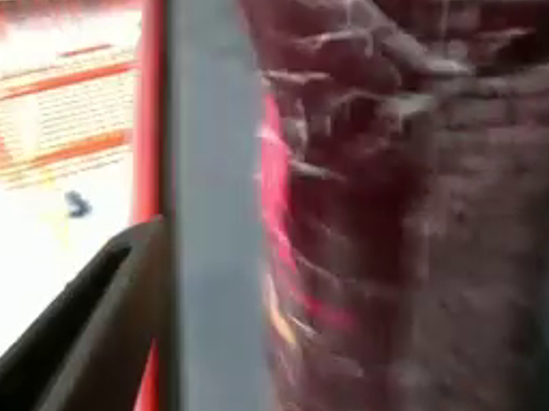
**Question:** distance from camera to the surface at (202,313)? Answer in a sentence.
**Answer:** The distance from the camera to the surface at (202,313) comes out to 9 inches.

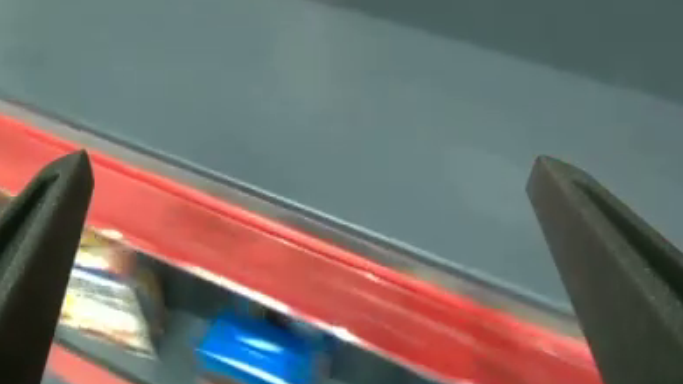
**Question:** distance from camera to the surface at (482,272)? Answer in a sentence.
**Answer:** The distance from the camera to the surface at (482,272) comes out to 10 inches.

